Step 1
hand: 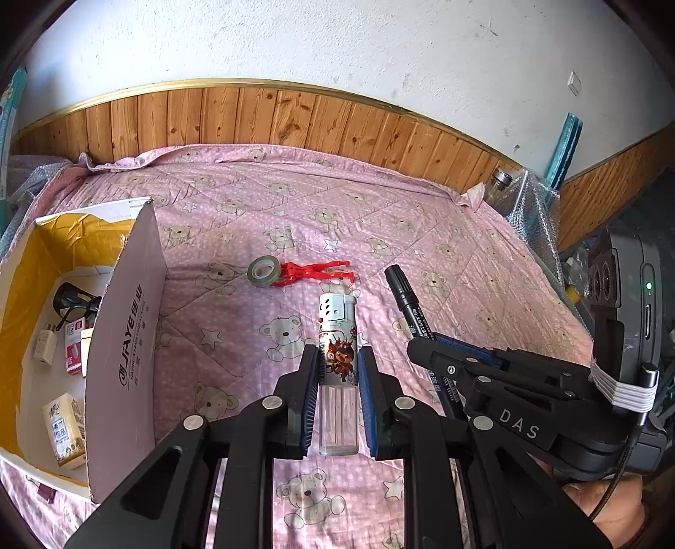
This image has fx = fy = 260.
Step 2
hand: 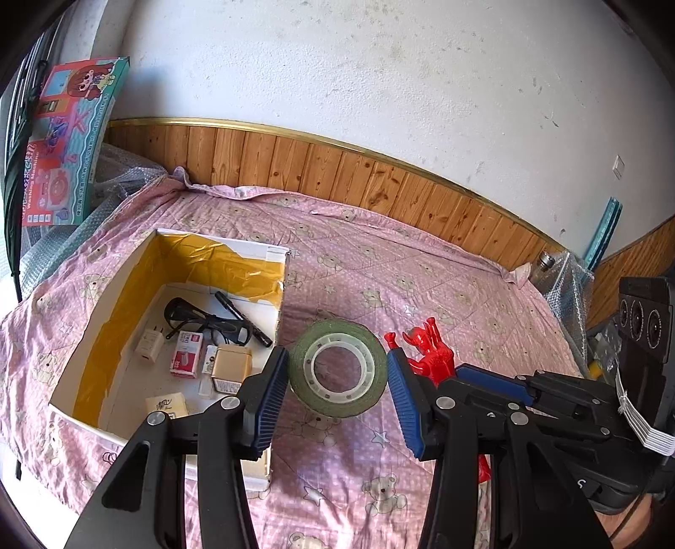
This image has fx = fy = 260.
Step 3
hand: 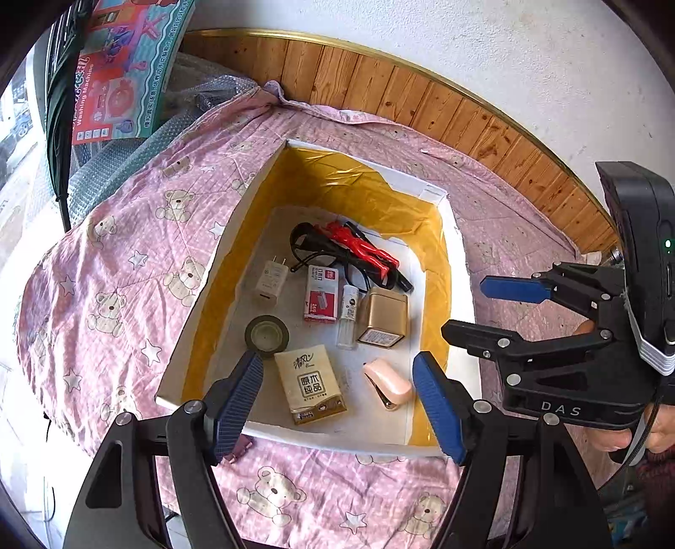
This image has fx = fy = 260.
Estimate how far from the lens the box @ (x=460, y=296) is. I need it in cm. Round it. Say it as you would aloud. twenty-three centimetres
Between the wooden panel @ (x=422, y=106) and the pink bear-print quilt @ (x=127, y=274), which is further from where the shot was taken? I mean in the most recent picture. the wooden panel
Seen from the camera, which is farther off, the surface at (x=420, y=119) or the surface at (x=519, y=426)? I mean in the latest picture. the surface at (x=420, y=119)
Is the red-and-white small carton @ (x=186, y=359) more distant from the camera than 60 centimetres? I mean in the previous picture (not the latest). nope
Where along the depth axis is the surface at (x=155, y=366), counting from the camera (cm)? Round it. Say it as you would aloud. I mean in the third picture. twenty-two centimetres
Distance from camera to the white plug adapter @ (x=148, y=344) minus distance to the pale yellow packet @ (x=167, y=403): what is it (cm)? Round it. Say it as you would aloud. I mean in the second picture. five centimetres
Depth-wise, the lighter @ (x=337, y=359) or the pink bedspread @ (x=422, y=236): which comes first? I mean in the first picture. the lighter
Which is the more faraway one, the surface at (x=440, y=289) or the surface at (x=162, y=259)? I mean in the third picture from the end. the surface at (x=440, y=289)
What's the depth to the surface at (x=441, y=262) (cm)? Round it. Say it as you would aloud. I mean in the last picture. twenty-nine centimetres
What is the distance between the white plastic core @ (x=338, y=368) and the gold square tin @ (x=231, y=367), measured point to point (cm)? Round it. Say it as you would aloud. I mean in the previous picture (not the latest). twenty-two centimetres
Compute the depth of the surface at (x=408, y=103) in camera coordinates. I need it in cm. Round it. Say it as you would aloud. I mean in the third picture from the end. fifty-five centimetres
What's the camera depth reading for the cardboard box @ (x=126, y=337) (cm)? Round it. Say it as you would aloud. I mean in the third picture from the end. seventeen centimetres
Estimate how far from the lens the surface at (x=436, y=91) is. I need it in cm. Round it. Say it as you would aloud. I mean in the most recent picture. forty-seven centimetres
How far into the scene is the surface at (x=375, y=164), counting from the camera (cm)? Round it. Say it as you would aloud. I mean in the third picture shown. thirty centimetres
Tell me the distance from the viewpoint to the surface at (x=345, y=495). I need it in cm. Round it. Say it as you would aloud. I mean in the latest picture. twenty centimetres
